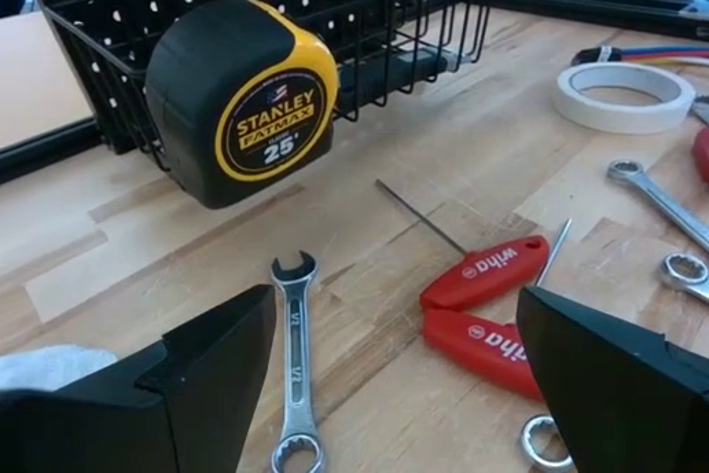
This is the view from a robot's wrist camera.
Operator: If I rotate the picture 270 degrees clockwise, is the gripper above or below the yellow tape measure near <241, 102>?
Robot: above
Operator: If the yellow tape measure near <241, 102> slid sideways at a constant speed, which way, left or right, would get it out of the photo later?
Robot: right
